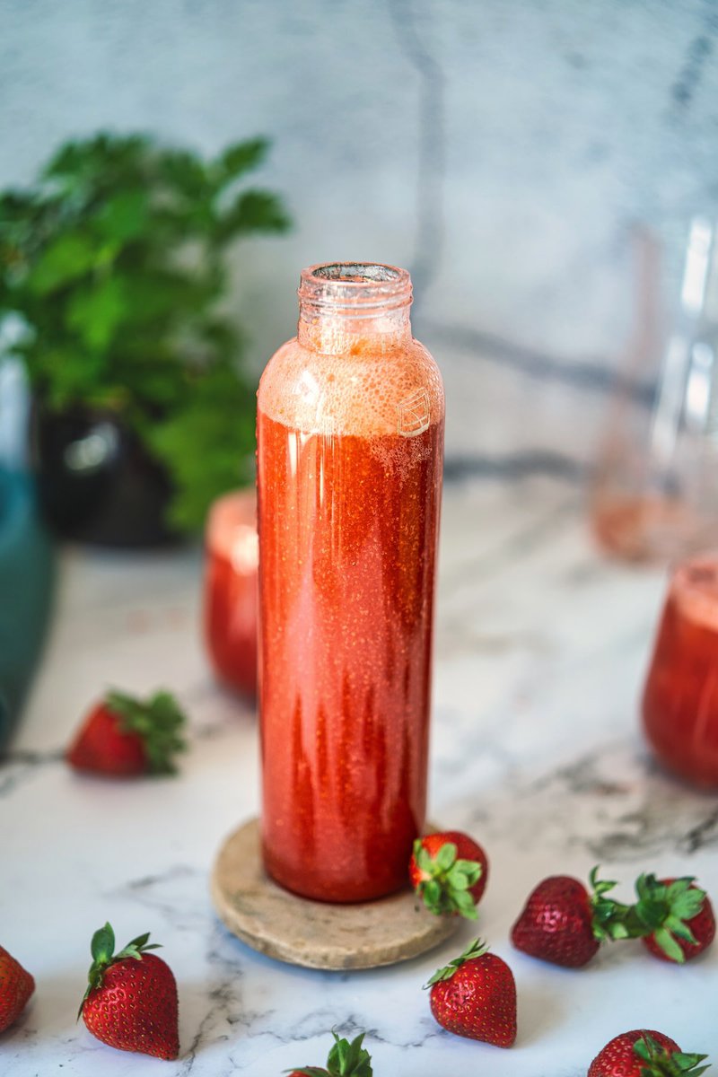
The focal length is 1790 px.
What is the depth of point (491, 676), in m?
0.89
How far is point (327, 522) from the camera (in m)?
0.64
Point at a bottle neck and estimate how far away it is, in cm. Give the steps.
Position in the image: (354, 308)
Edges: (300, 309), (409, 308)
Apparent span = √((409 − 300)² + (309 − 308)²) = 109 px
Real span ≈ 3.9 cm
Depth = focal length × real span ÷ apparent span = 1790 × 3.9 ÷ 109 = 64.0 cm
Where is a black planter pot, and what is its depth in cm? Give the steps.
Position in the image: (98, 480)
Edges: (32, 408), (161, 545)
Apparent span = √((161 − 32)² + (545 − 408)²) = 188 px
Real span ≈ 10.3 cm
Depth = focal length × real span ÷ apparent span = 1790 × 10.3 ÷ 188 = 98.1 cm
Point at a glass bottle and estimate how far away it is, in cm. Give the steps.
Position in the image: (348, 586)
Edges: (339, 900), (356, 263)
Apparent span = √((356 − 339)² + (900 − 263)²) = 637 px
Real span ≈ 23.5 cm
Depth = focal length × real span ÷ apparent span = 1790 × 23.5 ÷ 637 = 66.0 cm
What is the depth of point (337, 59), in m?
0.95
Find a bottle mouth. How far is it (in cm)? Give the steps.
Position in the image: (354, 287)
Edges: (298, 289), (410, 287)
Apparent span = √((410 − 298)² + (289 − 287)²) = 112 px
Real span ≈ 4.0 cm
Depth = focal length × real span ÷ apparent span = 1790 × 4.0 ÷ 112 = 63.9 cm
